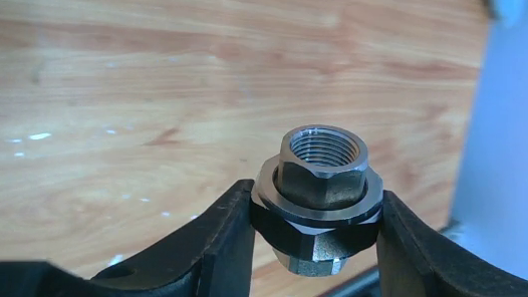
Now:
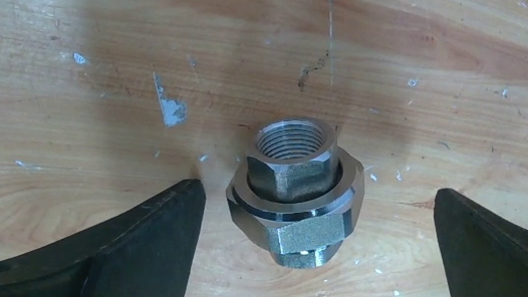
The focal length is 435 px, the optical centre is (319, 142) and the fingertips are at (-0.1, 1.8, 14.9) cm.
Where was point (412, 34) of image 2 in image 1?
[97, 36]
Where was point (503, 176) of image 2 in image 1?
[198, 111]
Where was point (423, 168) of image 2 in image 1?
[142, 118]
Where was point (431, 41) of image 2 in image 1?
[111, 38]
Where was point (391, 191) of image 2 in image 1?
[128, 138]
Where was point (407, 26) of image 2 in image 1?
[91, 32]
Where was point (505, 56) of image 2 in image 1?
[162, 39]
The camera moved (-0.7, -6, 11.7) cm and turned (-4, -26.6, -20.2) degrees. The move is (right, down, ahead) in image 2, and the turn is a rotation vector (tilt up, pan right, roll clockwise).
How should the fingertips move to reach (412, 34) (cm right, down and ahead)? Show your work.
In image 1: (97, 36)
Lens distortion: small
Without the rotation = (97, 36) rotated by (4, 26.6, 20.2) degrees = (360, -17)
Disparity in x = 360 - 412 = -52 px
Pixels from centre = 360 - 319 = 41 px
Depth = (focal length * move right - pixels from centre * move ahead) / disparity = (435 * (-0.7) - 41 * 11.7) / (-52) = (-304.5 - 479.7) / (-52) = -784.2 / (-52) = 15.1 cm
Right of the camera = (x - centre x) * depth / focal length = (412 - 319) * 15.1 / 435 = 3.2 cm
Down from the camera = (y - centre y) * depth / focal length = (34 - 142) * 15.1 / 435 = -3.7 cm
From the fingertips = (right, down, depth) - fingertips = (3.2, -3.7, 15.1) - (-0.1, 1.8, 14.9) = (3.3, -5.5, 0.2) cm
Between the fingers? no
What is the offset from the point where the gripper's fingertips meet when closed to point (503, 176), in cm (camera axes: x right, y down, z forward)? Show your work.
In image 1: (198, 111)
Lens distortion: small
Without the rotation = (198, 111) rotated by (4, 26.6, 20.2) degrees = (423, 77)
Disparity in y = 77 - 176 = -99 px
Pixels from centre = 77 - 142 = -65 px
Depth = (focal length * move down - pixels from centre * move ahead) / disparity = (435 * (-6) - (-65) * 11.7) / (-99) = (-2610 - (-760.5)) / (-99) = -1849.5 / (-99) = 18.7 cm
Right of the camera = (x - centre x) * depth / focal length = (503 - 319) * 18.7 / 435 = 7.9 cm
Down from the camera = (y - centre y) * depth / focal length = (176 - 142) * 18.7 / 435 = 1.5 cm
From the fingertips = (right, down, depth) - fingertips = (7.9, 1.5, 18.7) - (-0.1, 1.8, 14.9) = (8.0, -0.3, 3.8) cm
Between the fingers? no
